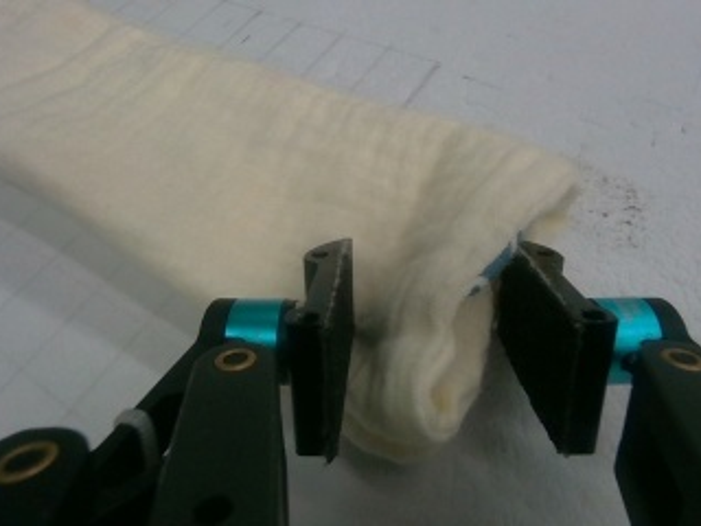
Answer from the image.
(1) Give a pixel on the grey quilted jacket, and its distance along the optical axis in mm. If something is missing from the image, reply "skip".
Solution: skip
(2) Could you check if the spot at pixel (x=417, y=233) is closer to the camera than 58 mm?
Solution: No
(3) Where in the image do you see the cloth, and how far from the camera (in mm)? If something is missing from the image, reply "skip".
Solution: (x=189, y=141), 134 mm
